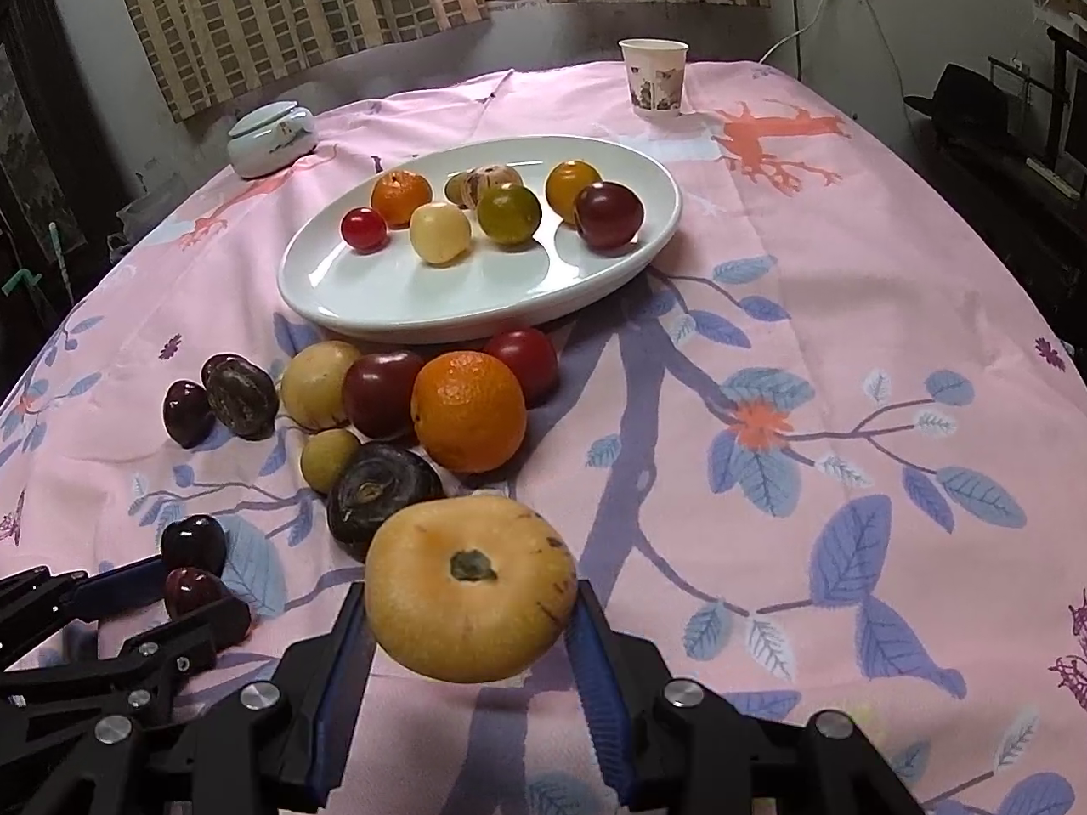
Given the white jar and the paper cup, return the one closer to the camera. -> the paper cup
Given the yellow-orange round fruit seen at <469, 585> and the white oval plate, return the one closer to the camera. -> the yellow-orange round fruit
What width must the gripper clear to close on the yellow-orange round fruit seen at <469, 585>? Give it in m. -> 0.044m
